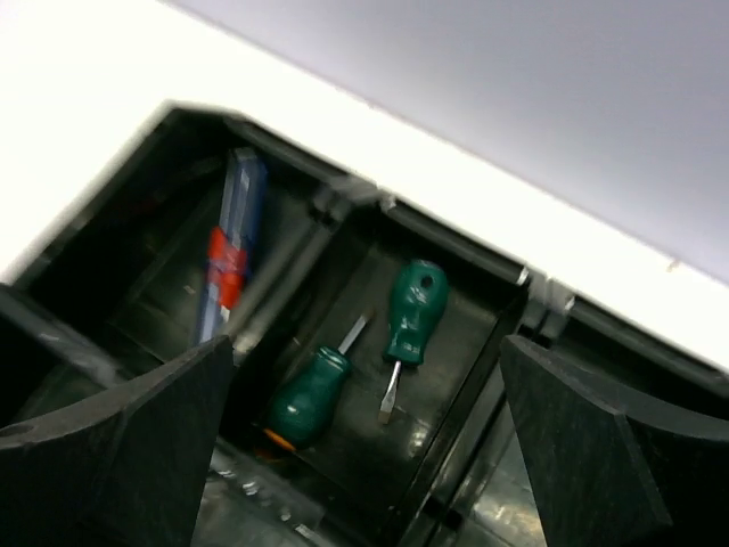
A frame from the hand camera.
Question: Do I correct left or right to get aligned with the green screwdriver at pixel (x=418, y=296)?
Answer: Right.

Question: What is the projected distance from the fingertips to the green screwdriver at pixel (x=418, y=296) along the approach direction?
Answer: Around 8.7 centimeters.

